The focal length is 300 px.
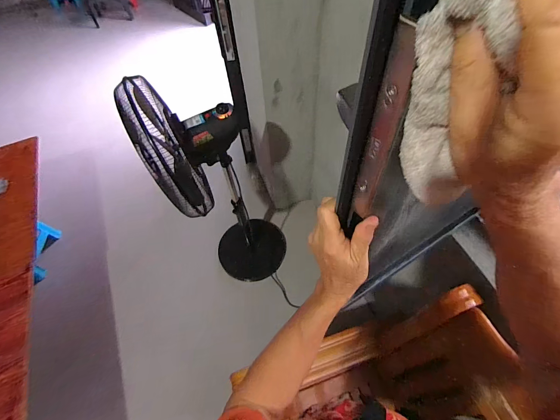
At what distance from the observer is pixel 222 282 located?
6.448ft

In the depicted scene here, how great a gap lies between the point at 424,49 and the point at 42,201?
2.561m

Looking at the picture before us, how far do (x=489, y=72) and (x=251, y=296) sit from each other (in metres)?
1.876

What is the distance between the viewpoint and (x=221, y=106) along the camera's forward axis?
0.970 metres

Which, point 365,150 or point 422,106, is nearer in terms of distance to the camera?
point 422,106

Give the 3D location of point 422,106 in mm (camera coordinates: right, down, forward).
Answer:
(80, -59, 168)

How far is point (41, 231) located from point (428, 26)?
2.374 metres

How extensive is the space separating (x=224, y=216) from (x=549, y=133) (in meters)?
2.027

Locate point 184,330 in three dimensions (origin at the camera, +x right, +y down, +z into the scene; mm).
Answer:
(-618, 783, 1936)

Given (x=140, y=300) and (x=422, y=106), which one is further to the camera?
(x=140, y=300)

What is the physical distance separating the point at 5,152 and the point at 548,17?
97.31 inches

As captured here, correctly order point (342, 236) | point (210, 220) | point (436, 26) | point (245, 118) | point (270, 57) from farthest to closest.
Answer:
point (210, 220) > point (245, 118) > point (270, 57) > point (342, 236) > point (436, 26)

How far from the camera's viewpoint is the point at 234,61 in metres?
1.600

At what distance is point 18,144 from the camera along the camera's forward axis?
6.146ft

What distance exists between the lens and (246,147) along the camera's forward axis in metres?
2.117

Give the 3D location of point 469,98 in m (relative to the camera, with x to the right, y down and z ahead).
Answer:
(0.093, -0.055, 0.147)

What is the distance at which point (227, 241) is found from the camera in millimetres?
1892

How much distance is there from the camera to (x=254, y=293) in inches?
74.56

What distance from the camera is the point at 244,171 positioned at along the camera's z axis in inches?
89.40

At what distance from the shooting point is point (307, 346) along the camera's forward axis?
36.6 centimetres

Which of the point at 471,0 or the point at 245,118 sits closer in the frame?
the point at 471,0

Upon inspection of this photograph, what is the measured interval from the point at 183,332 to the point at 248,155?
4.195ft

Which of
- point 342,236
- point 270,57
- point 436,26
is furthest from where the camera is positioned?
point 270,57
